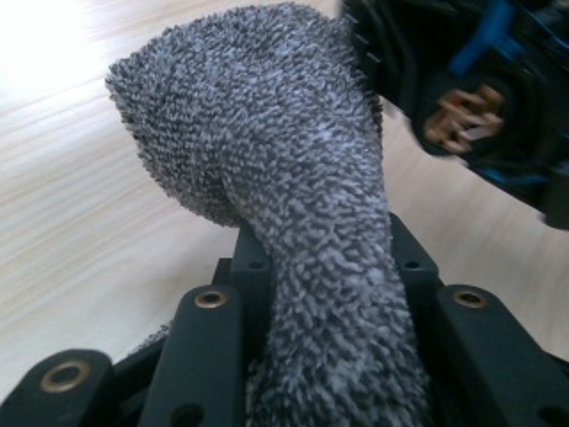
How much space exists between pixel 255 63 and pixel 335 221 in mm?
45

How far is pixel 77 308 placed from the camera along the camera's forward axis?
0.162 m

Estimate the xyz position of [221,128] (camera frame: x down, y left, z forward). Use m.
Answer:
(-0.019, 0.014, 0.088)

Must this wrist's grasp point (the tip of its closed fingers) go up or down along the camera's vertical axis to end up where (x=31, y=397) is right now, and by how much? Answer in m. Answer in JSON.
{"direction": "down", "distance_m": 0.017}

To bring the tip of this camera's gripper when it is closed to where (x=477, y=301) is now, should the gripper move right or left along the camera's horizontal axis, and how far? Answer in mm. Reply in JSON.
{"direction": "right", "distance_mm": 27}

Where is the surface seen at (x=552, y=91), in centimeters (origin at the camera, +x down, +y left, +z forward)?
(-2.8, -6.2, 9.0)

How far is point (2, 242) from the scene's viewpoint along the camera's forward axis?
0.552 feet

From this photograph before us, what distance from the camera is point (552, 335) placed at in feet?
0.712

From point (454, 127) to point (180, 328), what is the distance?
8.0 cm

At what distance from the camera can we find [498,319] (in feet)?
0.214

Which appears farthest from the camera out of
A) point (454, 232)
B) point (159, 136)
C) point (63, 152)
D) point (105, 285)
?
point (454, 232)

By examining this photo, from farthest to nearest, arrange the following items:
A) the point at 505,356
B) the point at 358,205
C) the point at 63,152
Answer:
the point at 63,152 > the point at 358,205 > the point at 505,356

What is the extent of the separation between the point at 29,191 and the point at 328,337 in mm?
180

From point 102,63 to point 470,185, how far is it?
0.835ft

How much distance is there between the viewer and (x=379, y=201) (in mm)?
80

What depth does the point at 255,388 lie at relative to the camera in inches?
2.72

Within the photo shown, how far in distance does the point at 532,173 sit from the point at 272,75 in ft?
0.241

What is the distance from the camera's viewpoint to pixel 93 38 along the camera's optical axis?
250 millimetres

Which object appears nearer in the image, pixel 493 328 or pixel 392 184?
pixel 493 328

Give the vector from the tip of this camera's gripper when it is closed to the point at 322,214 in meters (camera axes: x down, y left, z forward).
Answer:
(-0.007, 0.001, -0.039)

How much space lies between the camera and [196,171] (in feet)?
0.312

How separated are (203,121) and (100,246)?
11.7 cm

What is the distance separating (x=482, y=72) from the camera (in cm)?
9.0

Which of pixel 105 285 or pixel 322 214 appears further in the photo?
pixel 105 285

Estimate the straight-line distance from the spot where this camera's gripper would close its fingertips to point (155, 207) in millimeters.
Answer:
111

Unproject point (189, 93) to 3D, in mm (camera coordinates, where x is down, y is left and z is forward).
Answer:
(-29, 23, 92)

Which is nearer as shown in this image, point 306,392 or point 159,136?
point 306,392
